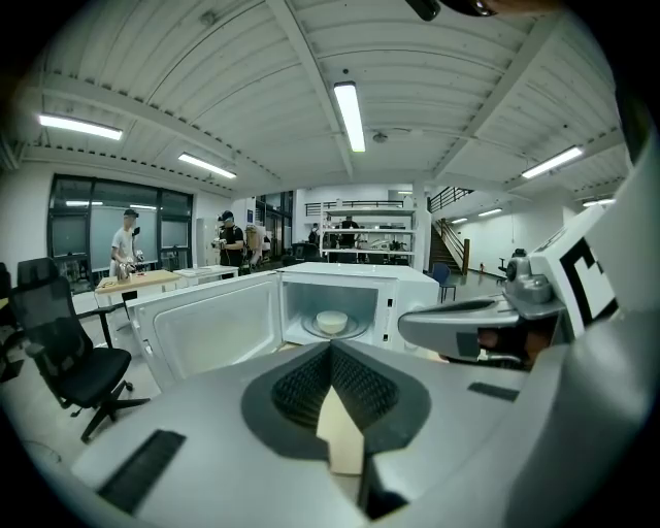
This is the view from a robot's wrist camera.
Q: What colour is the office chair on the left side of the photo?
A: The office chair is black.
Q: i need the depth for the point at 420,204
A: The picture puts the point at 420,204 at a depth of 308 cm.
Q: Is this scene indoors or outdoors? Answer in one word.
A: Indoors
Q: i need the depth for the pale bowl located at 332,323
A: The distance between the lens and the pale bowl located at 332,323 is 46 cm.
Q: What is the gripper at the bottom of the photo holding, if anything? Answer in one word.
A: Nothing
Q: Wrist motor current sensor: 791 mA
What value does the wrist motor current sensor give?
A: The wrist motor current sensor reads 791 mA.
